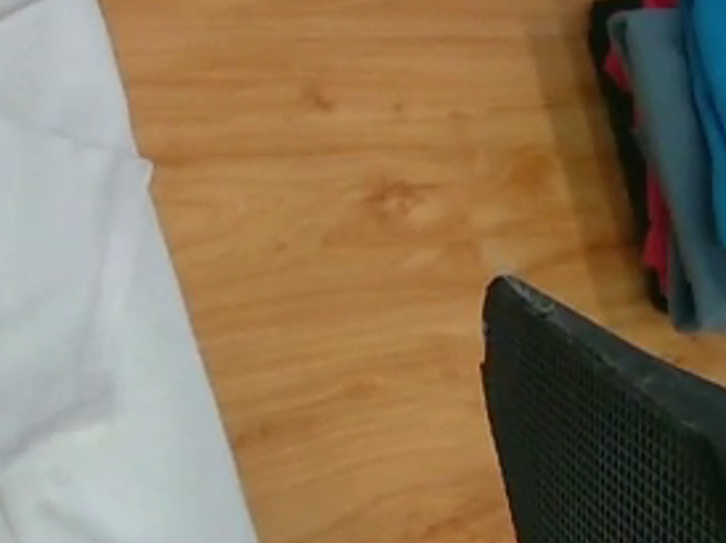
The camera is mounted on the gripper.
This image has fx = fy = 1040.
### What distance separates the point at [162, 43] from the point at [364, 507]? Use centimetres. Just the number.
26.2

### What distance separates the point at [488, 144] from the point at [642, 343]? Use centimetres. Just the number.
16.1

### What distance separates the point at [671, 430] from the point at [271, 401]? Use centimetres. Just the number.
43.7

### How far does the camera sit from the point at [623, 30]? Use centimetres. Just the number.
66.7

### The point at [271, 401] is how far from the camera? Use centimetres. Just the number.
52.7

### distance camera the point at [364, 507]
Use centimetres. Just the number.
54.6

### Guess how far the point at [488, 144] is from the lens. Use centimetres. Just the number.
66.1

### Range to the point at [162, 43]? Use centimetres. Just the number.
53.6

